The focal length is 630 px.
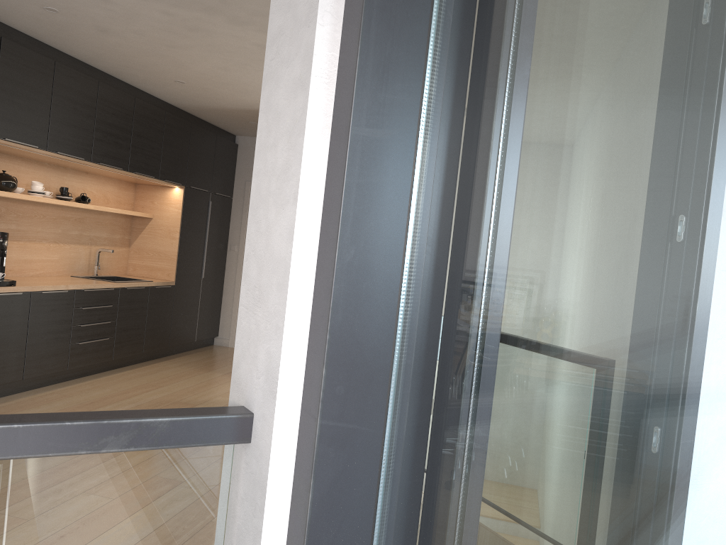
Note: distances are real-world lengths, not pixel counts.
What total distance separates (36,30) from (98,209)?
6.39 feet

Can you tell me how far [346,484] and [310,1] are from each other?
75 cm

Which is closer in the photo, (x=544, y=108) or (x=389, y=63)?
(x=544, y=108)

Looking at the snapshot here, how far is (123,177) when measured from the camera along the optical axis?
635cm

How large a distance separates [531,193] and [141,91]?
19.5 ft

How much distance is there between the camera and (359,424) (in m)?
0.98

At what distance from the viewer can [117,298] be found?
5930 millimetres

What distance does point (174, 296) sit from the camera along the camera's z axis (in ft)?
22.7

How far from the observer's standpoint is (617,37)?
2.26 ft

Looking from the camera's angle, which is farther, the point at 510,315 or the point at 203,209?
the point at 203,209

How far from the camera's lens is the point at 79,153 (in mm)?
5199

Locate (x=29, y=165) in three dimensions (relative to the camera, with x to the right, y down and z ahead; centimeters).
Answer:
(-290, -93, 547)

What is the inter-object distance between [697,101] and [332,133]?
20.5 inches

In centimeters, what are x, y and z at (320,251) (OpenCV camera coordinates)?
(-7, -3, 97)

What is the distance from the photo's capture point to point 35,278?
5.50 m

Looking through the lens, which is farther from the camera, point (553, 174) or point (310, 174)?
point (310, 174)

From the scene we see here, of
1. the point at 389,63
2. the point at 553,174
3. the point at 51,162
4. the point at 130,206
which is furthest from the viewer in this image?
the point at 130,206

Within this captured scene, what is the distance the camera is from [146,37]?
4.34m

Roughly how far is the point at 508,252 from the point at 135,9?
3.74 meters

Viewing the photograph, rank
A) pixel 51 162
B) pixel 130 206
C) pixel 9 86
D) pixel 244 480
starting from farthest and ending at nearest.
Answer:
pixel 130 206, pixel 51 162, pixel 9 86, pixel 244 480

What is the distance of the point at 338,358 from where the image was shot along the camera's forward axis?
0.95m

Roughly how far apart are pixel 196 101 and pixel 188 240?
160 cm

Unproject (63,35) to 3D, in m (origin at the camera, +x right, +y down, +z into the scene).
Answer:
(-2.16, -1.70, 4.52)
